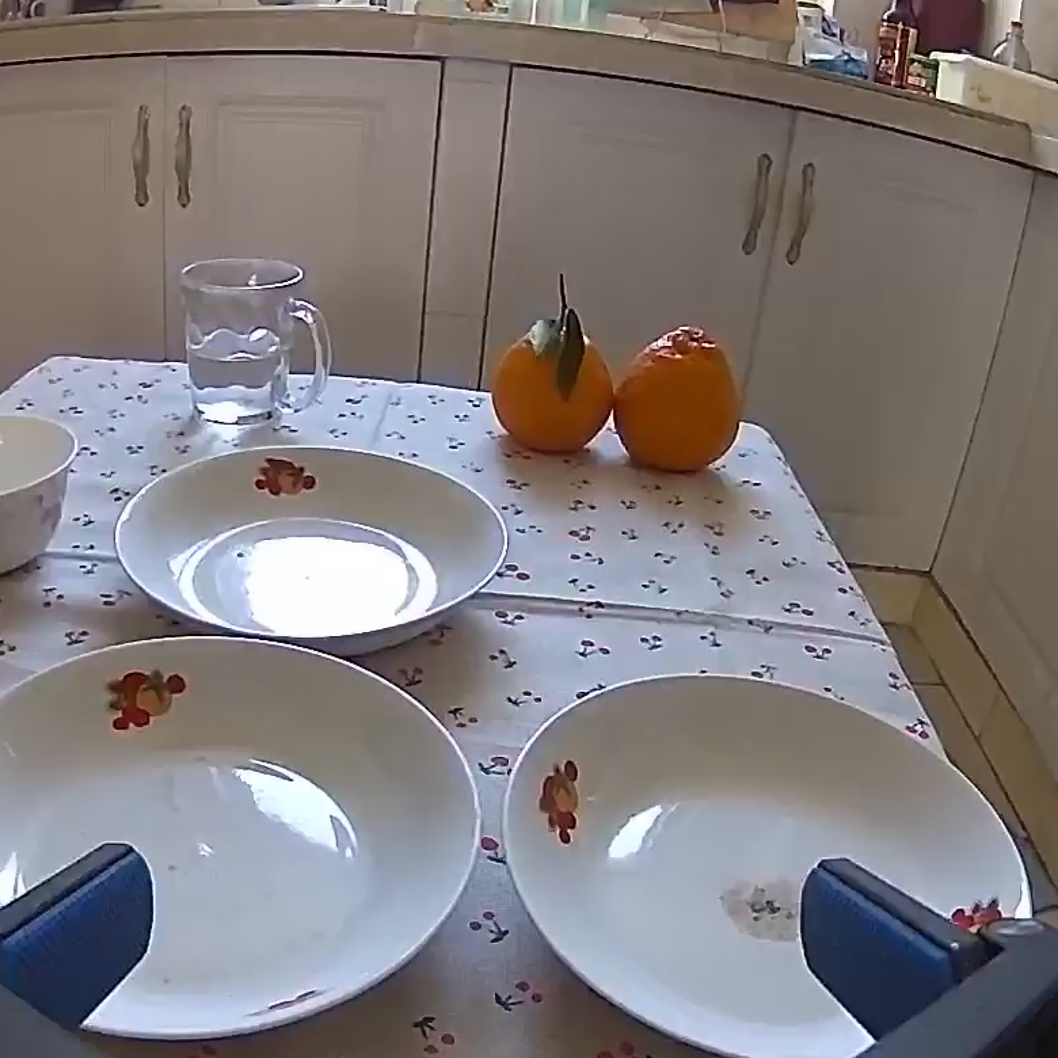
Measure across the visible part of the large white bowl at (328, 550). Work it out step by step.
Actual size ≈ 17.6 cm
Edge pixels: (130, 504), (487, 581)
Size in pixels = √((487 − 130)² + (581 − 504)²) = 365 px
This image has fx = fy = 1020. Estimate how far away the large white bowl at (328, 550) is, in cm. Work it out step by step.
Distance = focal length × actual size ÷ size in pixels = 1020 × 17.6 ÷ 365 = 49.2 cm
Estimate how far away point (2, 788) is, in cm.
31.4
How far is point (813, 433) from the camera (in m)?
1.419
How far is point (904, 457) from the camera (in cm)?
143.2
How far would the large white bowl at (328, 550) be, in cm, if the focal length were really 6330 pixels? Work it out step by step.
Distance = focal length × actual size ÷ size in pixels = 6330 × 17.6 ÷ 365 = 305.2 cm
